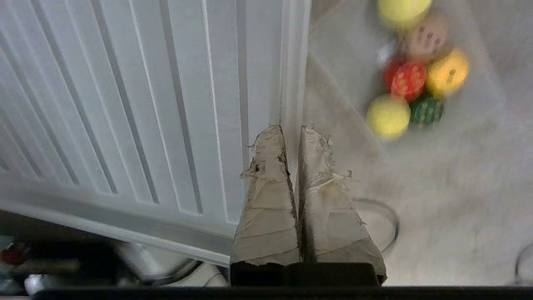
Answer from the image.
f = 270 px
- I want to know how far the yellow-green tennis ball at 389,111 is from the camera.
Options: 9.2 inches | 16.2 inches
- 16.2 inches
- how far the yellow-green tennis ball at 389,111 from the yellow die at 448,69
Options: 7.3 inches | 3.7 inches | 14.3 inches
- 3.7 inches
- Do you know how wide the yellow-green tennis ball at 389,111 is?
Options: 2.5 inches | 1.5 inches | 0.9 inches | 0.6 inches
- 2.5 inches
- Depth estimate for the yellow die at 448,69, please.
Options: 56.4 inches | 110.2 inches | 28.8 inches | 14.7 inches
- 14.7 inches
